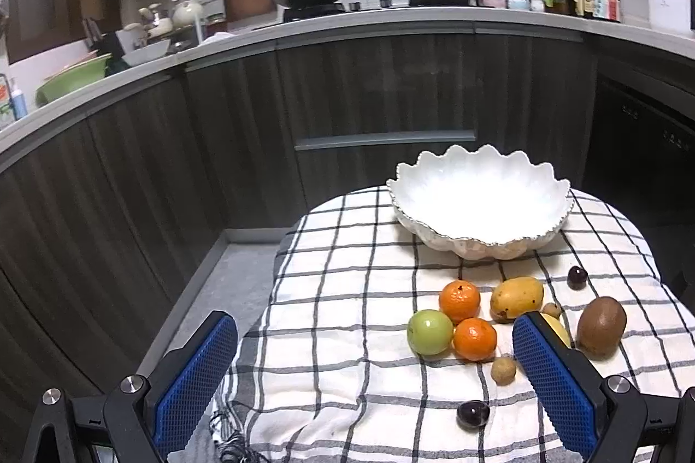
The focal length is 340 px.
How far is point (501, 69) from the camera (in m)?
0.888
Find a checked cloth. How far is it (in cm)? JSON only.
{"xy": [356, 284], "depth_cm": 43.4}
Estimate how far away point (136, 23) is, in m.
1.070
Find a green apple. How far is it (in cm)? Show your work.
Position in the image: (430, 332)
Opposite edges: (406, 334), (453, 334)
Apparent size = 453 - 406 = 47 px
Actual size ≈ 4.7 cm
Distance = focal length * actual size / apparent size = 340 * 4.7 / 47 = 34.0 cm
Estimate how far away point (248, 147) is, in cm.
109.6
